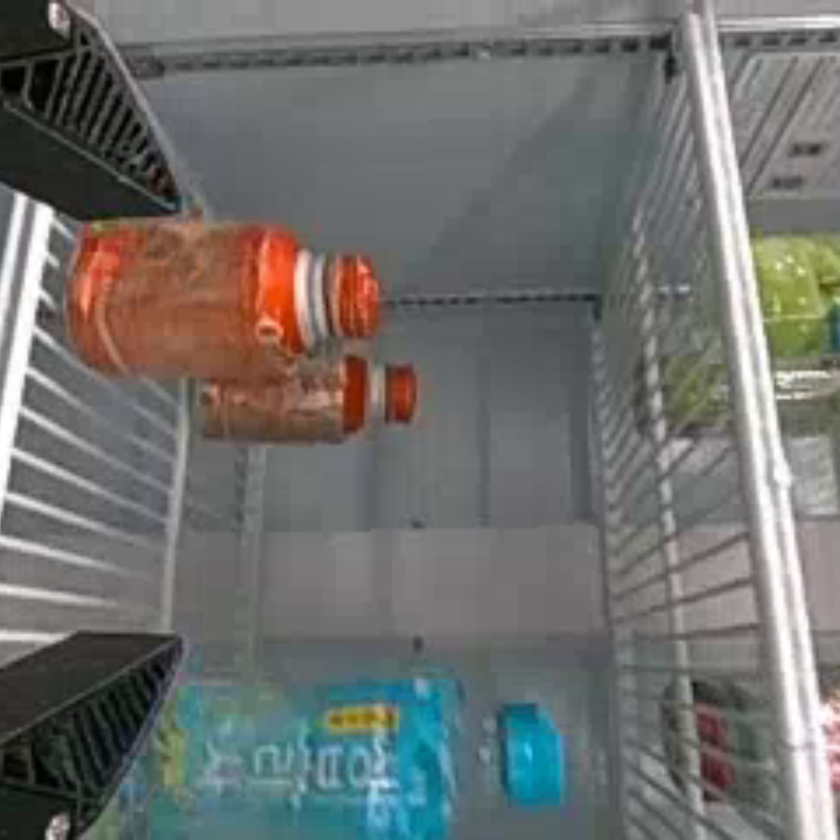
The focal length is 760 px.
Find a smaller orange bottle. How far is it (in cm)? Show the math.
Pixel: (309, 411)
Endpoints: (201, 400), (414, 400)
Apparent span = 414 - 201 = 213 px
True span ≈ 12.5 cm
Distance from the camera = focal length * true span / apparent span = 760 * 12.5 / 213 = 44.6 cm
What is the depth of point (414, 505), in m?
0.635
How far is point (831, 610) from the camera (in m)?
0.574
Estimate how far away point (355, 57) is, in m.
0.384
